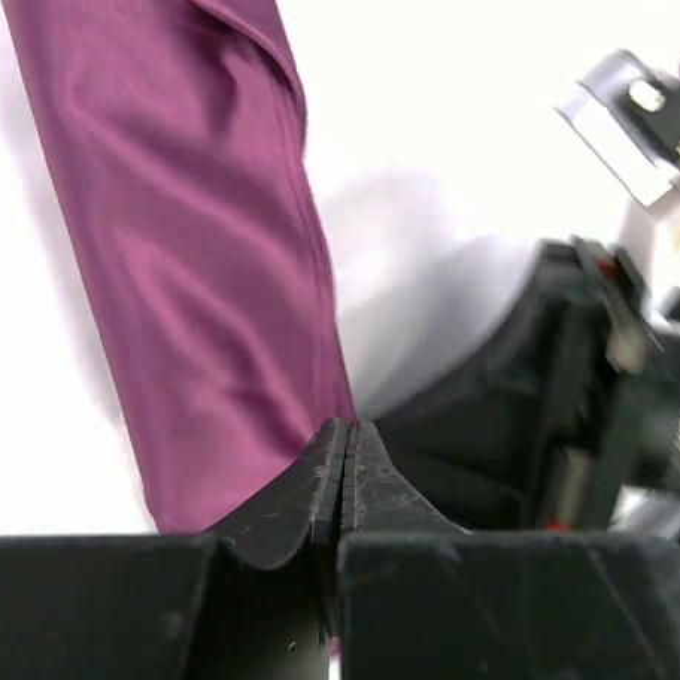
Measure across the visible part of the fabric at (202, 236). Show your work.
Physical span: about 7.8 cm
Edges: (81, 271), (312, 205)
Span in pixels = sqrt((312 - 81)^2 + (271 - 205)^2) = 240 px
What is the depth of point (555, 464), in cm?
19.0
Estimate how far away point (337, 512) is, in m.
0.086
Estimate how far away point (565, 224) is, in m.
0.284
